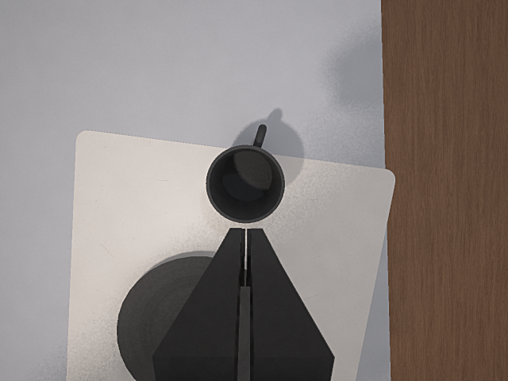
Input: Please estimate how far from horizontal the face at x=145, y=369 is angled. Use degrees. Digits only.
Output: 14
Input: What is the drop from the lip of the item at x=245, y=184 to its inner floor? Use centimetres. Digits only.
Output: 9
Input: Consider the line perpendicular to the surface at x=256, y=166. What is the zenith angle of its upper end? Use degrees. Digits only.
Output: 0
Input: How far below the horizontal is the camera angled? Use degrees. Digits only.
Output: 81
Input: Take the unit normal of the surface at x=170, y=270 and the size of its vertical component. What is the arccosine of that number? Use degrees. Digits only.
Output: 14
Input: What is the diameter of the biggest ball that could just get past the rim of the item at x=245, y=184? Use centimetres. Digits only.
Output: 8
